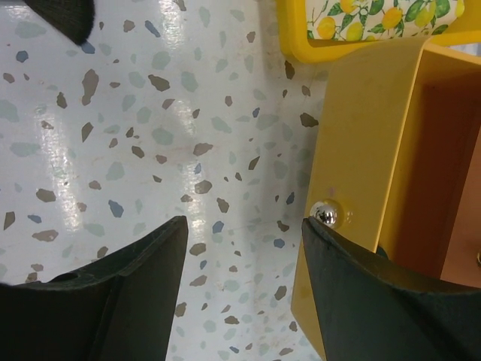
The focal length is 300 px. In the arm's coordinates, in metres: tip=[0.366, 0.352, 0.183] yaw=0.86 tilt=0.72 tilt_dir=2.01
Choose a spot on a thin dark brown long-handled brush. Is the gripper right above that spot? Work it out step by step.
Thin dark brown long-handled brush: pixel (71, 16)
Spot straight below the gripper: (189, 166)
Offset right in the image ≈ -0.092 m
Offset up in the image ≈ 0.130 m
Image right, in the arm's axes = (cos(yaw), sin(yaw)) = (cos(0.86), sin(0.86)) = (0.652, 0.758)
Image up, in the arm's axes = (-sin(yaw), cos(yaw)) = (-0.758, 0.652)
Move = offset right × image right + offset up × image up = -0.092 × (0.652, 0.758) + 0.130 × (-0.758, 0.652) = (-0.159, 0.015) m
Goal = tip + move = (0.366, 0.352) + (-0.159, 0.015) = (0.207, 0.367) m
Length of the move = √((-0.159)² + 0.015²) = 0.160 m
Lined up (within 0.02 m)? 0.160 ≥ 0.02, so no
